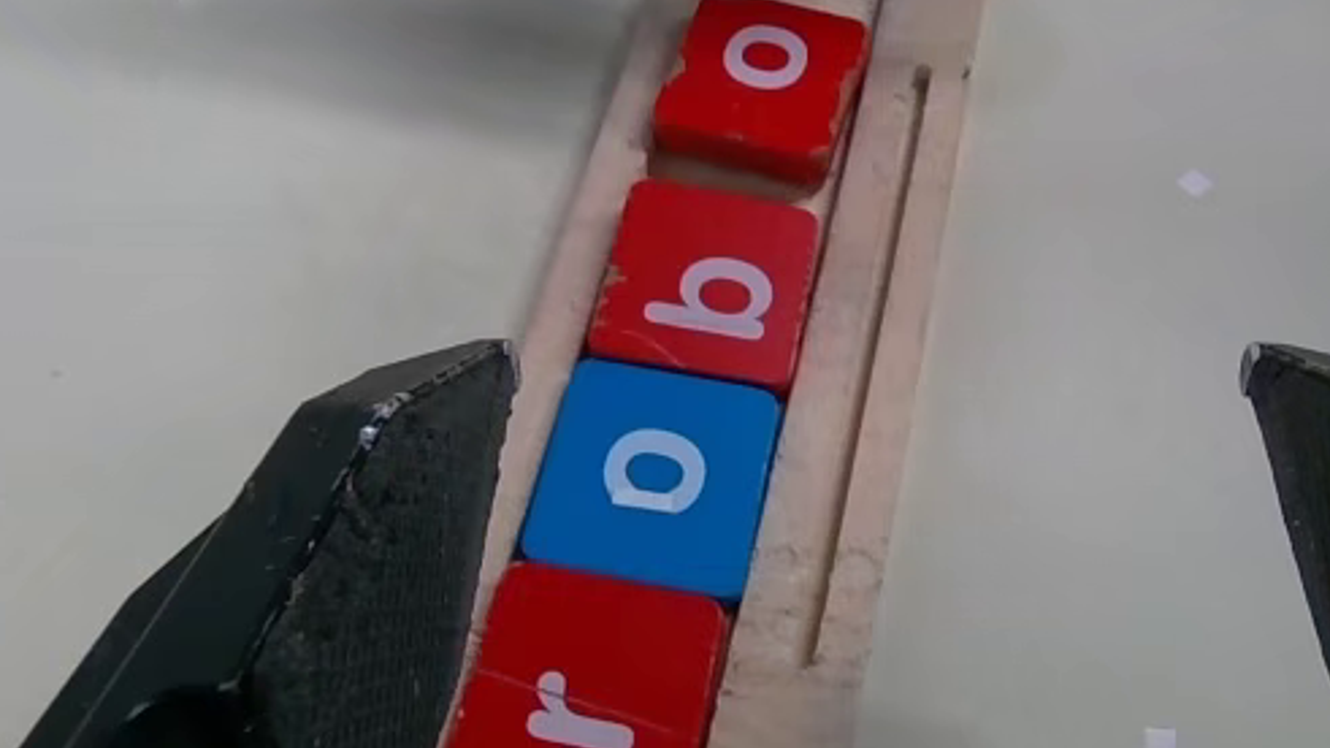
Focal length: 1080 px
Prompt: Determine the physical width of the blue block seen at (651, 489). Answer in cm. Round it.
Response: 3 centimetres

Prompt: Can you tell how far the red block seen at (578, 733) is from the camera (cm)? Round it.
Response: 13 centimetres

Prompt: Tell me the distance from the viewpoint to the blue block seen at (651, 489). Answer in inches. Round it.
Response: 6 inches

